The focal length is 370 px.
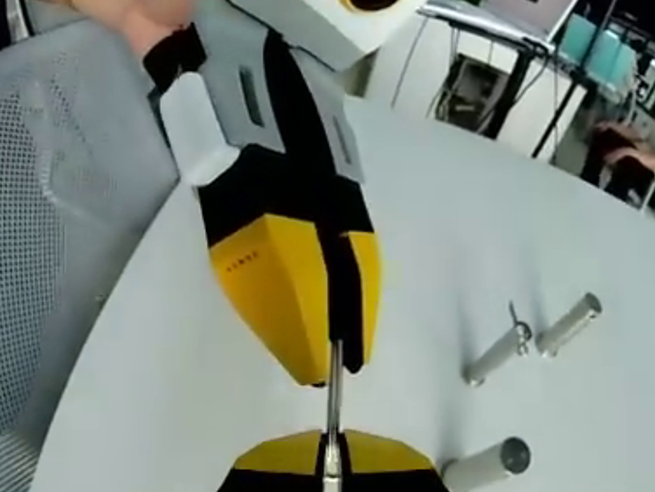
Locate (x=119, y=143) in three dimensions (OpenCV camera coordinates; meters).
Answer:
(-0.162, -0.082, 0.250)

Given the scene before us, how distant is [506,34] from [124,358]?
0.646 meters

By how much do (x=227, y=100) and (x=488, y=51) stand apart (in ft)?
6.450

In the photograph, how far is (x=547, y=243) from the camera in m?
0.369

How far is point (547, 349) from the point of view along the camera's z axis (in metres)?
0.255

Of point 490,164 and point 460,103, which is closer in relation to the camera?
point 490,164

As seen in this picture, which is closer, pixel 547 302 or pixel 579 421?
pixel 579 421

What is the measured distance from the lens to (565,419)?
0.218 metres

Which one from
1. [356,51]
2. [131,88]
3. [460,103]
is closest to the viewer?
[356,51]

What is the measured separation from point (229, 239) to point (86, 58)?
23.3 cm

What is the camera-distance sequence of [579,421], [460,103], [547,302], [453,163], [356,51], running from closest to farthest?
[356,51], [579,421], [547,302], [453,163], [460,103]

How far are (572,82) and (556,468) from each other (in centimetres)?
185.0

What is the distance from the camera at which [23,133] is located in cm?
16.7

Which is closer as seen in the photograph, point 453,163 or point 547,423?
point 547,423

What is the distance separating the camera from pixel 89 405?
162 mm

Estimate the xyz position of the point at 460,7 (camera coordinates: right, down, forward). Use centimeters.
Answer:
(24.4, -43.4, 54.0)

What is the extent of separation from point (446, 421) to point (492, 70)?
99.57 inches

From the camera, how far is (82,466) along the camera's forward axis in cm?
13.7

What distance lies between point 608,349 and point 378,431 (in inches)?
10.35

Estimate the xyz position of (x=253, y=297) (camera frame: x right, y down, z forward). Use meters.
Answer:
(-0.020, 0.014, 0.096)

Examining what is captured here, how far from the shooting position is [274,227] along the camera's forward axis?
0.305 feet

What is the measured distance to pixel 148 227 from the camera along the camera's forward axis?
0.856 ft

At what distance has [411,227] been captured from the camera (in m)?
0.327
